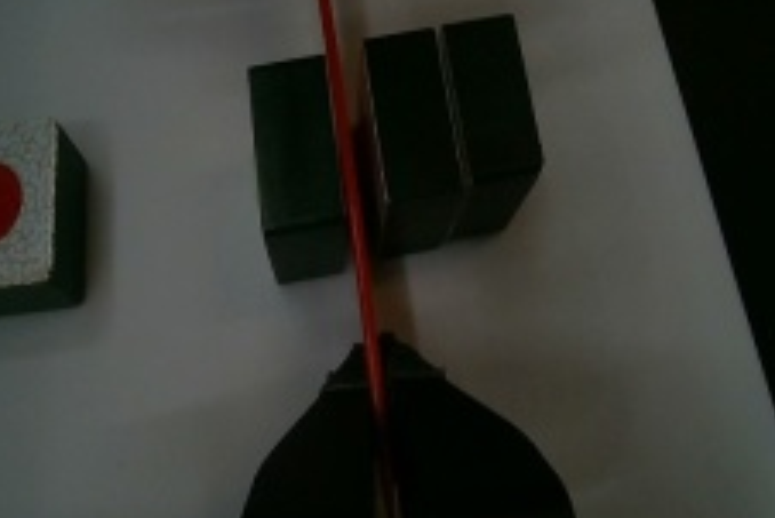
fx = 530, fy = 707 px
Hey, how wide's the dark block at [296, 169]?
approx. 1.8 cm
Range to the dark block at [296, 169]?
approx. 12.1 cm
